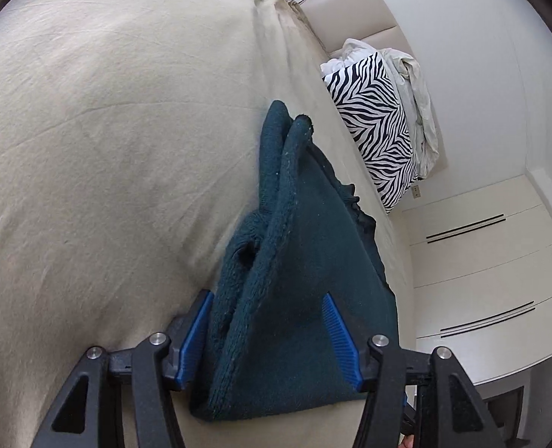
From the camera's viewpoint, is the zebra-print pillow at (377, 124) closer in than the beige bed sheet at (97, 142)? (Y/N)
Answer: N
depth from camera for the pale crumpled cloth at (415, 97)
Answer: 732 mm
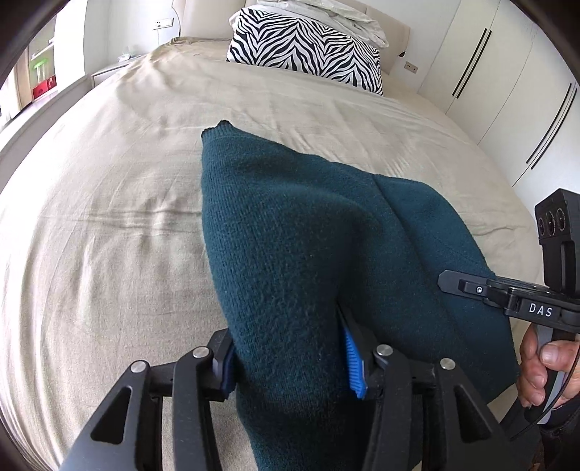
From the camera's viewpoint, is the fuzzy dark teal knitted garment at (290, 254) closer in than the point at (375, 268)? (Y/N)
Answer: Y
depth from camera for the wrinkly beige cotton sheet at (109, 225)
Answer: 143 mm
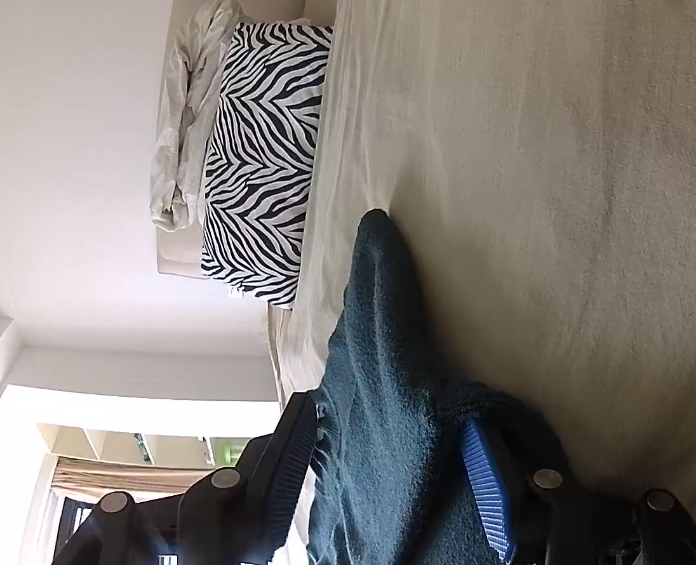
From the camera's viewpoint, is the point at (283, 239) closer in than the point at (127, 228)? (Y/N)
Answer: Y
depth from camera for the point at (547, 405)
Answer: 87 mm
